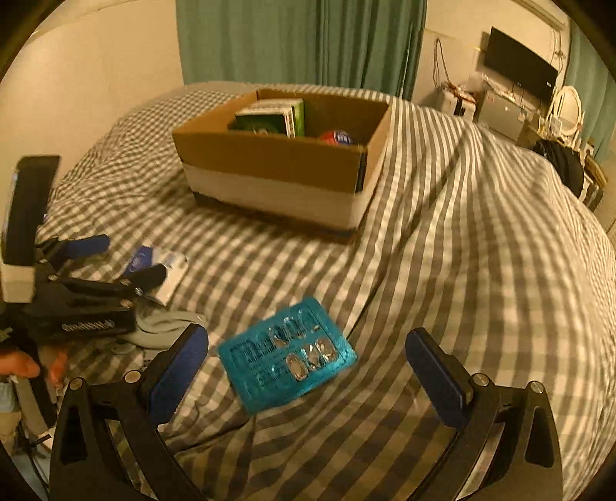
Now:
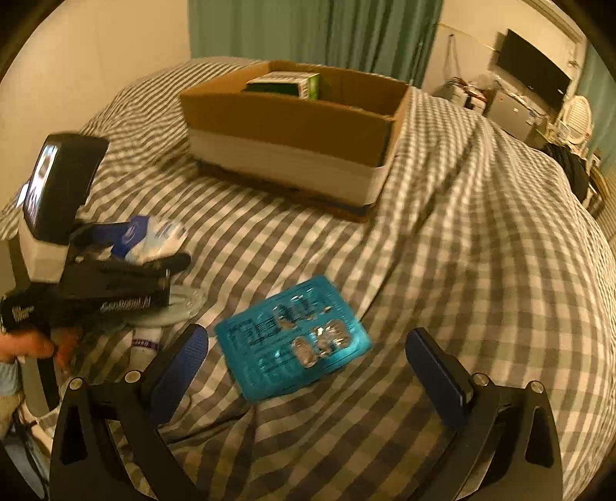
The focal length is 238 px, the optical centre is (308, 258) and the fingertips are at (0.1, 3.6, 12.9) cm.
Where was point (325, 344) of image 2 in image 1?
[315, 359]
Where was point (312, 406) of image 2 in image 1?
[306, 414]
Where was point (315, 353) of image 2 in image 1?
[306, 368]
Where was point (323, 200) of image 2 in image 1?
[311, 227]
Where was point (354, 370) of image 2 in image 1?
[342, 381]
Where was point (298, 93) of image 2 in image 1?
[284, 123]
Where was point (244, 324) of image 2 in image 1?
[243, 344]
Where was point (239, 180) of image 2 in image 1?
[234, 210]
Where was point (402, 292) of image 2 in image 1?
[385, 308]
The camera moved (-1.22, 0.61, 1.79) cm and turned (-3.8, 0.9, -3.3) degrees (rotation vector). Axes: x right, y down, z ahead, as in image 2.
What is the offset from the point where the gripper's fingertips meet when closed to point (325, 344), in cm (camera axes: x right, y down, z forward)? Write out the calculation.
In image 1: (315, 359)
Lens distortion: small
With the camera's turn undone = (315, 359) rotated by (3.8, -0.9, 3.3) degrees = (306, 341)
Shift in x = 306 - 325 = -19 px
Pixels from centre = 306 - 308 = -2 px
Depth = (focal length · move right - pixels from centre · move ahead) / shift = (238 · (-1.22) - (-2) · 1.79) / (-19) = (-290.36 - (-3.58)) / (-19) = -286.78 / (-19) = 15.1 cm
Right of the camera ≈ 1.1 cm
Down from the camera ≈ 5.7 cm
From the fingertips = (right, down, depth) - fingertips = (1.1, 5.7, 15.1) - (0.1, 3.6, 12.9) = (1.0, 2.1, 2.2) cm
Would closing now pinch that exact spot? no
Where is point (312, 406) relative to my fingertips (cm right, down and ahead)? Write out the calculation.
In image 1: (306, 414)
Lens distortion: too large to triangulate
Depth ≈ 12.1 cm
Right of the camera ≈ 0.2 cm
Down from the camera ≈ 8.7 cm
From the fingertips = (right, down, depth) - fingertips = (0.2, 8.7, 12.1) - (0.1, 3.6, 12.9) = (0.1, 5.1, -0.8) cm
Would closing now pinch that exact spot? no
